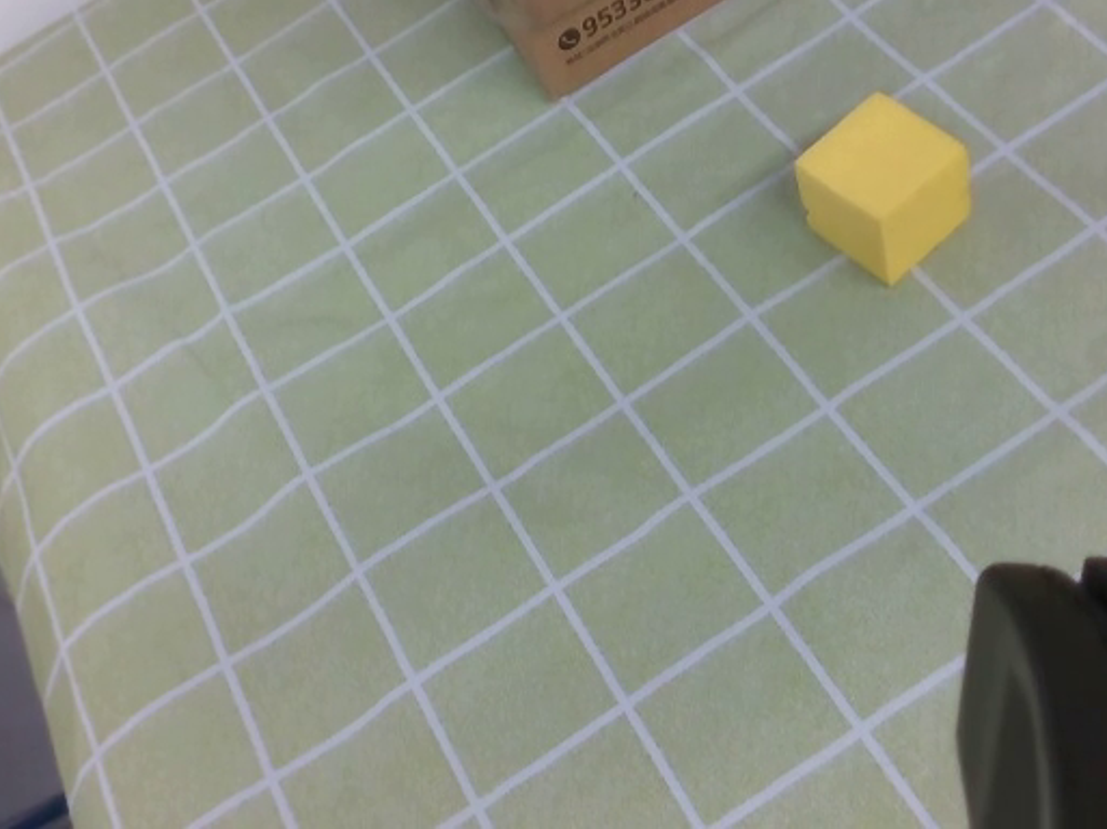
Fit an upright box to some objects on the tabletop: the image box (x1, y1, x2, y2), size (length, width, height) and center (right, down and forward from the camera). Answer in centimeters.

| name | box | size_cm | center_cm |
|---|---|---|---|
| yellow cube | [796, 95, 971, 285] | [3.9, 3.7, 3.7] | [10.1, -6.5, 39.5] |

